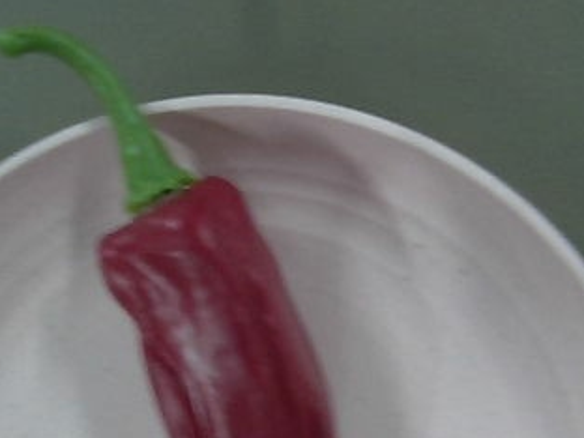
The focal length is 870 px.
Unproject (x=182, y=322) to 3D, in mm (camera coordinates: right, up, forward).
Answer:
(-23, -22, 178)

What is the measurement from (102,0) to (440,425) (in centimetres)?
13.9

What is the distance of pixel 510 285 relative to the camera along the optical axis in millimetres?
198

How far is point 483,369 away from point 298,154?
0.067m

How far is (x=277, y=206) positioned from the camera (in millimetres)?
210

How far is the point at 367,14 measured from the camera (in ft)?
0.735

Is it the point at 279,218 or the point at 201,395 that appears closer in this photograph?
the point at 201,395

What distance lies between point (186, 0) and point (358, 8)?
45mm

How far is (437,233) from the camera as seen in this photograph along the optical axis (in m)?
0.203

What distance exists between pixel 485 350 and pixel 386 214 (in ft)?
0.130

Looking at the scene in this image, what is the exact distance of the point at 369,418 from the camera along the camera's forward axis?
0.208 m

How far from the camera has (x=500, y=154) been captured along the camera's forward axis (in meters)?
0.217

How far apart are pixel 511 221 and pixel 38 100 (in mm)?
126

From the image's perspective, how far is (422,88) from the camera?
221 millimetres

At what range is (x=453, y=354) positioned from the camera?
0.679 feet

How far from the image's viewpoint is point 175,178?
18.7 centimetres

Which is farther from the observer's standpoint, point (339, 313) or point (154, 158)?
point (339, 313)

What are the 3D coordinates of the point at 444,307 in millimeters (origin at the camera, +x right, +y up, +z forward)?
(36, -21, 207)

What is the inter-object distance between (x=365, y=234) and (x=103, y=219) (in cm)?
6.4

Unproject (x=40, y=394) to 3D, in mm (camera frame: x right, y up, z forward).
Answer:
(-64, -44, 215)

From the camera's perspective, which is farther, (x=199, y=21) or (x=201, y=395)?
(x=199, y=21)
